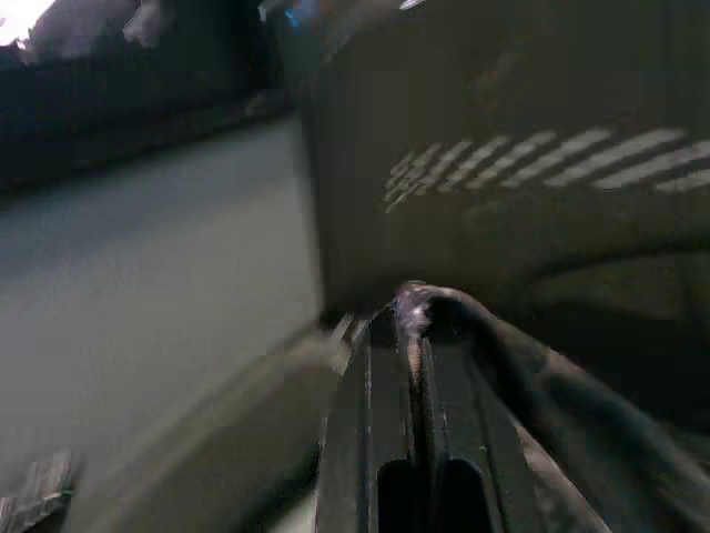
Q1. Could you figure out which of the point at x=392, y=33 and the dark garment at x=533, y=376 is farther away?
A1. The point at x=392, y=33

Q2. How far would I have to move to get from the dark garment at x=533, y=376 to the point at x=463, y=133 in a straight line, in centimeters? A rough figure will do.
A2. 17 cm

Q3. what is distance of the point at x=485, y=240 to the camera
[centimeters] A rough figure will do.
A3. 26 cm

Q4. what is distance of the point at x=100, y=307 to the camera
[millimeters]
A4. 432 mm

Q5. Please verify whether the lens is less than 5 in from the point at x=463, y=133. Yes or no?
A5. No

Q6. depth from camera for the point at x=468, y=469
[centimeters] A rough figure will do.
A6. 7 cm

